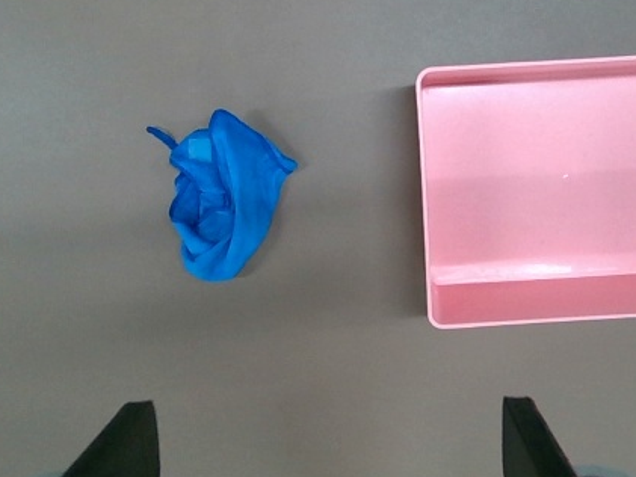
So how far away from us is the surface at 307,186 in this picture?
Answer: The surface at 307,186 lies at roughly 0.639 meters from the camera.
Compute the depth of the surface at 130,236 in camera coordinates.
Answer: The camera depth at the surface at 130,236 is 0.675 meters.
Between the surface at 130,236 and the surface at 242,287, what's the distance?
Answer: Straight-line distance, the surface at 130,236 to the surface at 242,287: 0.137 meters.
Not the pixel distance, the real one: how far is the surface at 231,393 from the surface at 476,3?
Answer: The vector from the surface at 231,393 to the surface at 476,3 has a length of 0.511 meters.
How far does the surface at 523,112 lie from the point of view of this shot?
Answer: The surface at 523,112 is at a depth of 0.588 meters.
